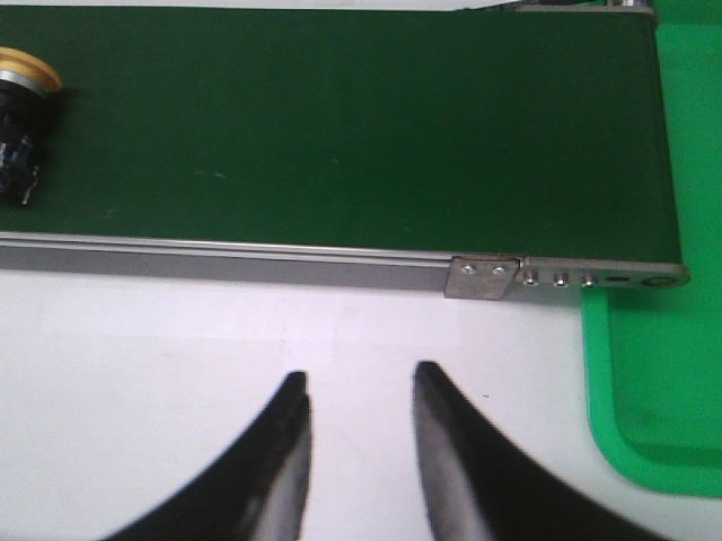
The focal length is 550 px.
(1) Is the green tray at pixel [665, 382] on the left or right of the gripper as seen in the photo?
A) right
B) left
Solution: A
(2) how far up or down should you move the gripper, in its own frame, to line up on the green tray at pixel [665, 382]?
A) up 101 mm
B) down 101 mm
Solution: B
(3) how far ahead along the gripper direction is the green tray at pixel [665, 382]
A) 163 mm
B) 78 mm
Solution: A
